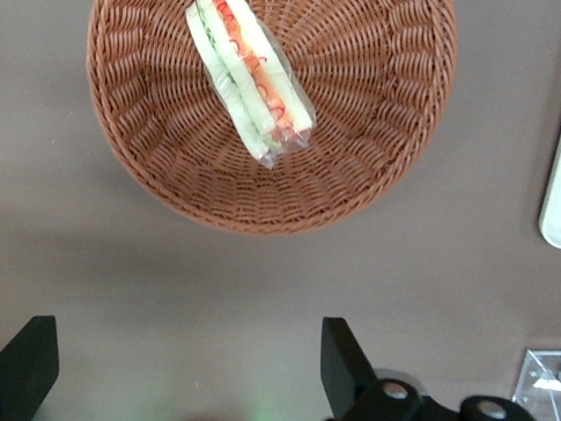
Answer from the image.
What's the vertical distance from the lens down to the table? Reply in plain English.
The camera is 0.418 metres above the table.
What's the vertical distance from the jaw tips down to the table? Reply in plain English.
To bring its tips level with the table, the hand must descend 0.291 metres.
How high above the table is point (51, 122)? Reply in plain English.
Measured up from the table, point (51, 122) is at 0.000 metres.
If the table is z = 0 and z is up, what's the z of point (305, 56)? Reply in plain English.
Measured up from the table, point (305, 56) is at 0.019 metres.
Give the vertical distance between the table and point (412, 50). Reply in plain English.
Measured up from the table, point (412, 50) is at 0.034 metres.
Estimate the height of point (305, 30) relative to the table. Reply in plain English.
Point (305, 30) is 0.017 metres above the table.
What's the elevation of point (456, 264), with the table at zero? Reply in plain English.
Point (456, 264) is 0.000 metres above the table.
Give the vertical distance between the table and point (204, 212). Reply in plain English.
Relative to the table, the height of point (204, 212) is 0.054 metres.
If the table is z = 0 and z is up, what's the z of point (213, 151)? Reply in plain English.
Relative to the table, the height of point (213, 151) is 0.015 metres.
